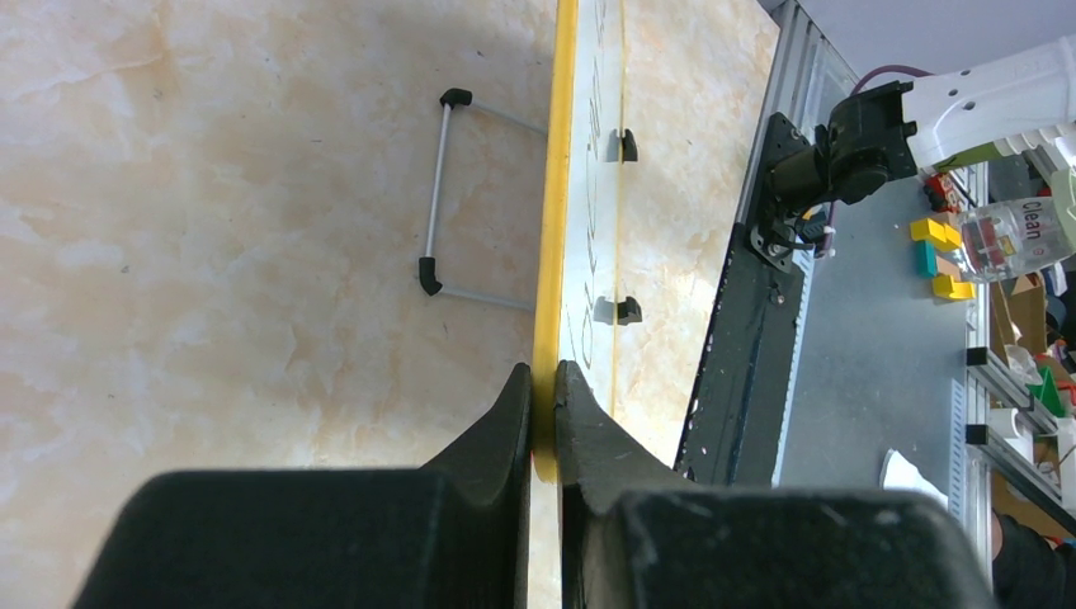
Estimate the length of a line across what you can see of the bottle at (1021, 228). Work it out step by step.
Real size ≈ 11.0 cm
Endpoints: (1010, 200), (1039, 269)
Size in pixels = √((1039 - 1010)² + (269 - 200)²) = 75 px
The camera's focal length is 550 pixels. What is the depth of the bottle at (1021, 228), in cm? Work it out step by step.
Distance = focal length × real size / size in pixels = 550 × 11.0 / 75 = 80.7 cm
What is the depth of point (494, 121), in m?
0.424
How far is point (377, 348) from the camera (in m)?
0.341
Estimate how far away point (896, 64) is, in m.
0.774
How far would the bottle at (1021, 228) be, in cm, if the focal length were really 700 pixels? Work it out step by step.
Distance = focal length × real size / size in pixels = 700 × 11.0 / 75 = 102.7 cm
